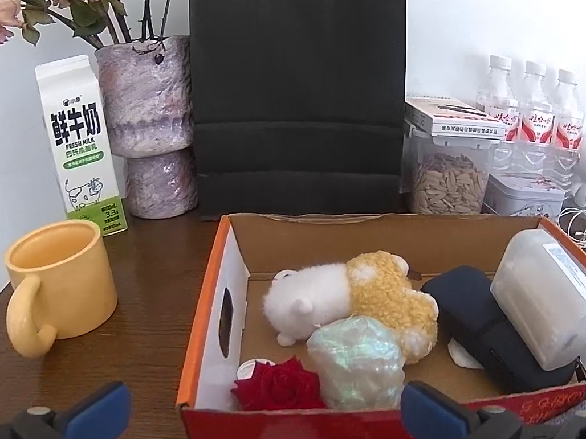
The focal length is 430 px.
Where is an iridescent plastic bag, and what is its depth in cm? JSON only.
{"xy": [355, 353], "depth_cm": 24.3}
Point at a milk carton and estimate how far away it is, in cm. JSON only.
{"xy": [67, 83], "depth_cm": 42.1}
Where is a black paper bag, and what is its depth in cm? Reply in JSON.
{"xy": [295, 50], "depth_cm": 43.7}
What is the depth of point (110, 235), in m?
0.529
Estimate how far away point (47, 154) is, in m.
0.634
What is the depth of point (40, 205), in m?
0.687
